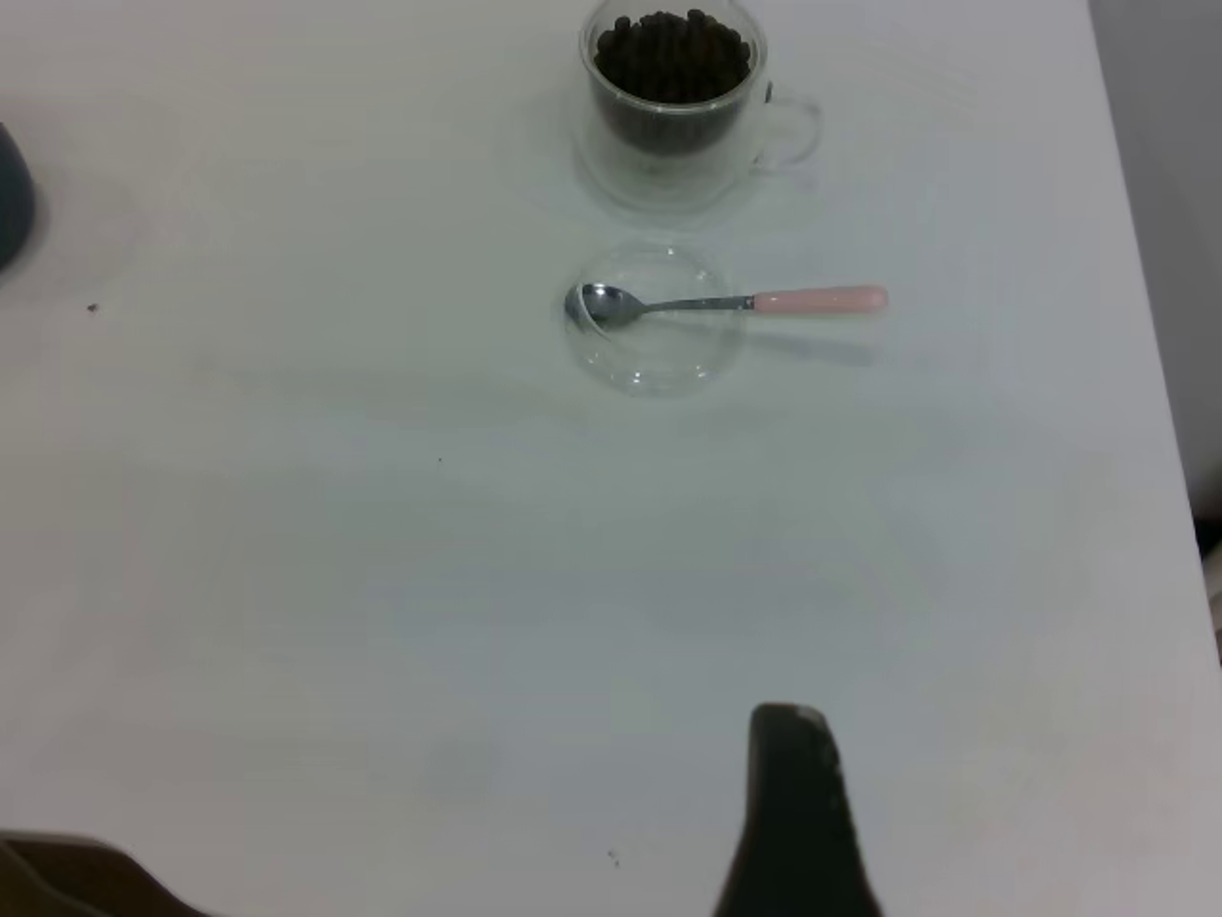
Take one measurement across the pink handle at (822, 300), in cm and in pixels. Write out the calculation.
Real size ≈ 6.0 cm
Edges: (754, 304), (886, 298)
Size in pixels = sqrt((886 - 754)^2 + (304 - 298)^2) = 132 px
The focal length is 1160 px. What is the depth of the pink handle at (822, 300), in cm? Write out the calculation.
Distance = focal length * real size / size in pixels = 1160 * 6.0 / 132 = 52.7 cm
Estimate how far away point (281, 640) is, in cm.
47.2
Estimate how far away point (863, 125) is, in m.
0.619
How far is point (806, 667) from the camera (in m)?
0.477
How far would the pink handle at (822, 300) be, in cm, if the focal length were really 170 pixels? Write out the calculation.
Distance = focal length * real size / size in pixels = 170 * 6.0 / 132 = 7.7 cm
